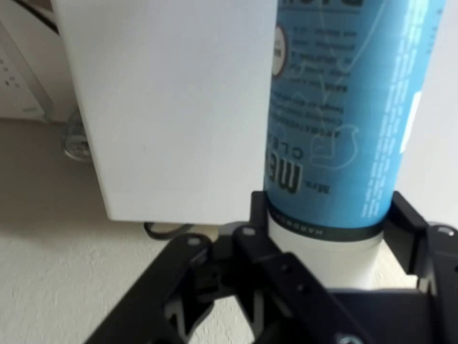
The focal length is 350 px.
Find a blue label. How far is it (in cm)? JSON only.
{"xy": [352, 49], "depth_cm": 11.2}
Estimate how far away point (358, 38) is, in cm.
11.1
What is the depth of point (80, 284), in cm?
44.1
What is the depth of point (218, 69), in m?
0.237
